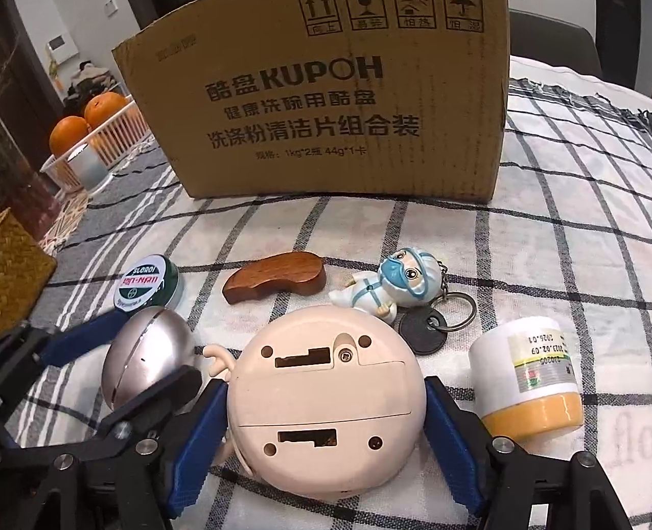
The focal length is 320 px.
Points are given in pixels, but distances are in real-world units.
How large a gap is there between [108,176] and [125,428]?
1.360 ft

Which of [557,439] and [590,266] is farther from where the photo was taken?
[590,266]

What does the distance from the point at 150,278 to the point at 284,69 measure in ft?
0.465

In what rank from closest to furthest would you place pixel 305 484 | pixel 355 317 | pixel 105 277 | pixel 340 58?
pixel 305 484
pixel 355 317
pixel 340 58
pixel 105 277

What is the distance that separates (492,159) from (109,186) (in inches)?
16.47

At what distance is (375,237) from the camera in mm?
178

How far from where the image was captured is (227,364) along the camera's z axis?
0.367 ft

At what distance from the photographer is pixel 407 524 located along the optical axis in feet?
0.275

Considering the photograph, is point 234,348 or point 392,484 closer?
point 392,484

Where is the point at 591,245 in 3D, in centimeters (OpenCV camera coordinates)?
(16.4, -1.8, 14.3)

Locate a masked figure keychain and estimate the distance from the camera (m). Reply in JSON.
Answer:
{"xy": [400, 283], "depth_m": 0.128}

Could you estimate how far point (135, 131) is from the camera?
0.418m

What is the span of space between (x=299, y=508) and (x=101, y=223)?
0.337 metres

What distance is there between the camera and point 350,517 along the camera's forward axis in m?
0.090

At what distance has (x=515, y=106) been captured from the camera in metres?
0.272

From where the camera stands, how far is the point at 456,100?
0.130 meters

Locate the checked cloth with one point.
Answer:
(600, 254)

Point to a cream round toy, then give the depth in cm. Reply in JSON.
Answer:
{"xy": [325, 402], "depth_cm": 9.1}

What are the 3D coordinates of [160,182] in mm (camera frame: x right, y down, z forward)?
(-176, -93, 298)

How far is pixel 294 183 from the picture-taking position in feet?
0.685

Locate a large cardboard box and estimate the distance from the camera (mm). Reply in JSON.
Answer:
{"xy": [334, 86], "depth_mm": 143}
